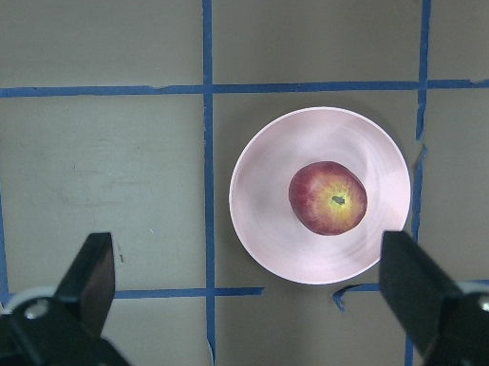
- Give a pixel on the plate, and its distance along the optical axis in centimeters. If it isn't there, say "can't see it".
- (263, 214), 50.2 cm
